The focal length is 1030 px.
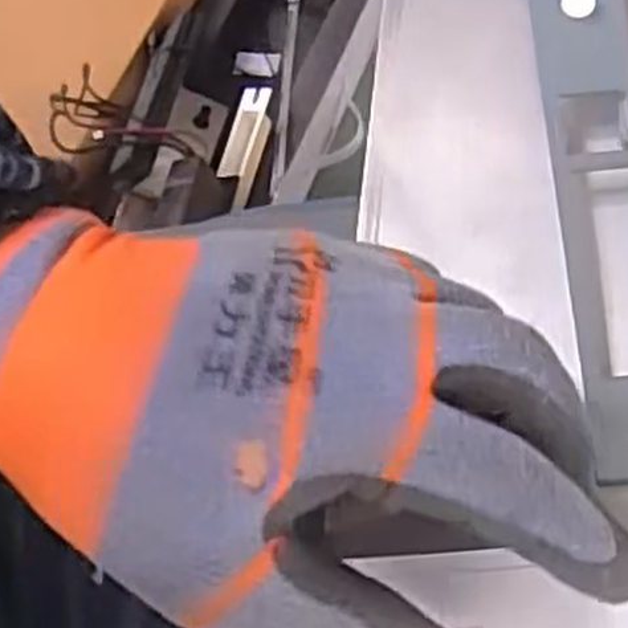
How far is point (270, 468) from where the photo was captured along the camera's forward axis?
0.762ft

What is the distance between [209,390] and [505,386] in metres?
0.073

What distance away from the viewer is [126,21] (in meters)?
1.107

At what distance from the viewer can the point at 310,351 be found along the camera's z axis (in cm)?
23.4

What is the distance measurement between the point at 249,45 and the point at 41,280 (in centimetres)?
88.9

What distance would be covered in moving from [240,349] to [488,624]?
0.113 meters

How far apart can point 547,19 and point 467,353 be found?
165 millimetres

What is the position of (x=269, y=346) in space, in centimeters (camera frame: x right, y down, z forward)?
(-1.0, 0.7, 23.5)

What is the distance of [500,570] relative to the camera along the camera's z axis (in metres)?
0.293

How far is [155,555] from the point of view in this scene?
0.244 meters

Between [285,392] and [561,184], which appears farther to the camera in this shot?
[561,184]

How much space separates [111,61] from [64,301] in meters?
0.924

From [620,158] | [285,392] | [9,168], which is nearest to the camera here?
[285,392]

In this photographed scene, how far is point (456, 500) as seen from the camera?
23.2 centimetres

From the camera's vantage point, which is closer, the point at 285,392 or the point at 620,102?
the point at 285,392

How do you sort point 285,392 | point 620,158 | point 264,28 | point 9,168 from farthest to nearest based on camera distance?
point 264,28, point 620,158, point 9,168, point 285,392

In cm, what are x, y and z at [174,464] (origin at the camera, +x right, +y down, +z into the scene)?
(-3.0, 3.2, 23.2)

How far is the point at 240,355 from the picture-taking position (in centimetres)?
23.5

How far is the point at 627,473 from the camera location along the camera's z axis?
310 mm

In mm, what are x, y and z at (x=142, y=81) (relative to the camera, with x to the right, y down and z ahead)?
(-169, -230, 1019)

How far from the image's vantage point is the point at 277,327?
0.238 meters

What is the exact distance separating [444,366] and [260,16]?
0.915 m

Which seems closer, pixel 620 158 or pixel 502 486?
pixel 502 486
